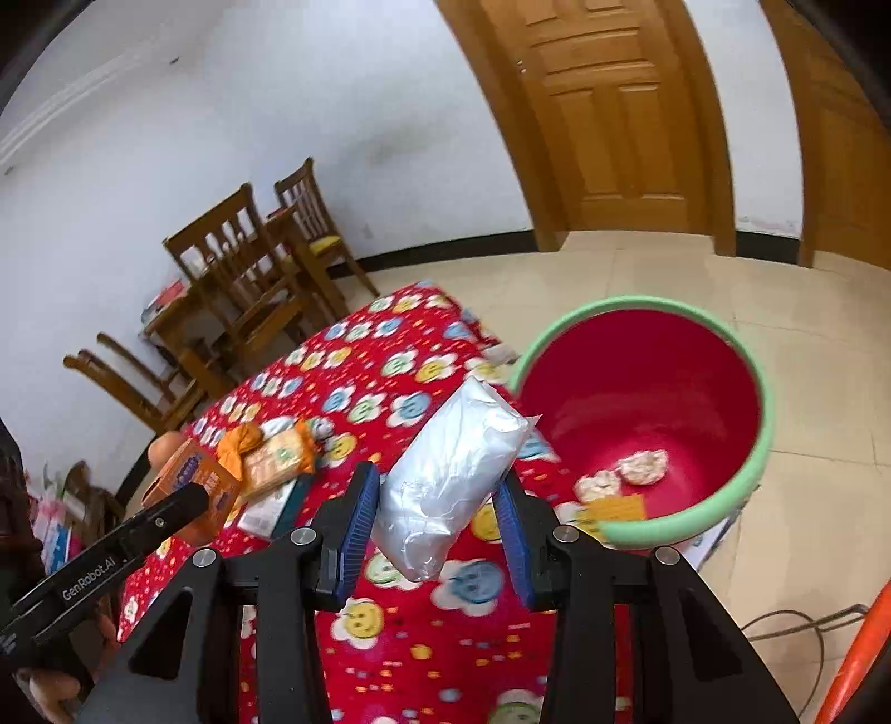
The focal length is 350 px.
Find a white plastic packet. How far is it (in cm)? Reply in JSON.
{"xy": [454, 474], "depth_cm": 10.0}
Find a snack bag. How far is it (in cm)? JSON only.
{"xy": [279, 460], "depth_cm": 24.9}
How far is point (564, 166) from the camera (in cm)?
137.3
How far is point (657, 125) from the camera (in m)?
0.949
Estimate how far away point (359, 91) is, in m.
1.287
